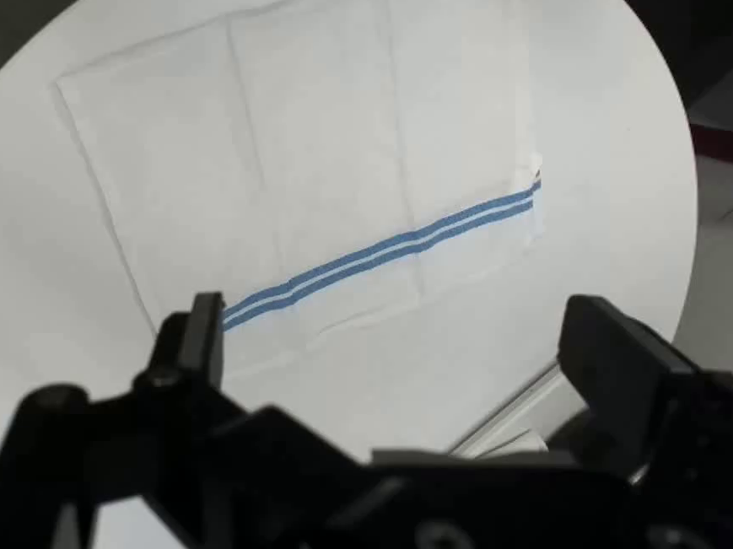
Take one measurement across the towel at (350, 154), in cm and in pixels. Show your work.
Actual size ≈ 39.8 cm
Edges: (117, 236), (525, 94)
Apparent size = √((525 − 117)² + (236 − 94)²) = 432 px
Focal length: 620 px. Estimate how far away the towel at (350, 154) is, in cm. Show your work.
Depth = focal length × actual size / apparent size = 620 × 39.8 / 432 = 57.1 cm
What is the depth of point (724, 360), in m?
0.848
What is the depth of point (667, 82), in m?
0.630
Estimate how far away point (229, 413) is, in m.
0.104
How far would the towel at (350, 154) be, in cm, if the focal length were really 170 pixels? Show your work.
Depth = focal length × actual size / apparent size = 170 × 39.8 / 432 = 15.7 cm
